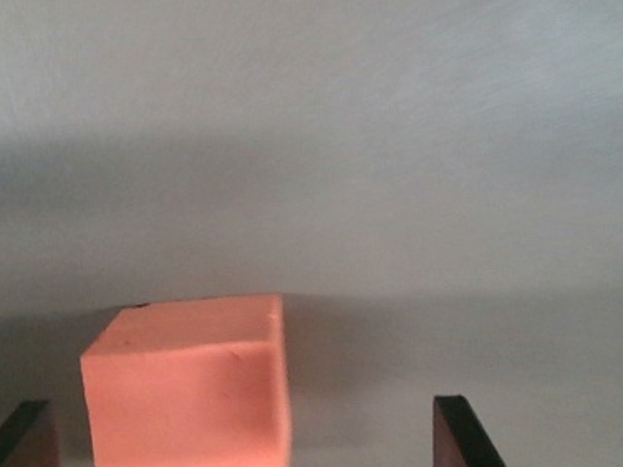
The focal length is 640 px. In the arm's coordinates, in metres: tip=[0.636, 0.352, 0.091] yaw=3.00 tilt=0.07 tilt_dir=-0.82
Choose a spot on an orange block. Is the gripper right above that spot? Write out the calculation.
Orange block: at (183, 376)
Going straight down, the gripper lands at: (258, 357)
Offset right in the picture: about -0.023 m
Offset up in the picture: about -0.005 m
Picture right, in the arm's axes = (cos(yaw), sin(yaw)) = (cos(3.00), sin(3.00)) = (-0.990, 0.141)
Picture up, in the arm's axes = (-sin(yaw), cos(yaw)) = (-0.141, -0.990)
Move = offset right * picture right + offset up * picture up = -0.023 * (-0.990, 0.141) + (-0.005) * (-0.141, -0.990) = (0.023, 0.002) m
Target = tip + move = (0.636, 0.352) + (0.023, 0.002) = (0.659, 0.354) m
Length of the move = sqrt(0.023^2 + 0.002^2) = 0.023 m
Lined up (within 0.02 m)? 0.023 >= 0.02, so no
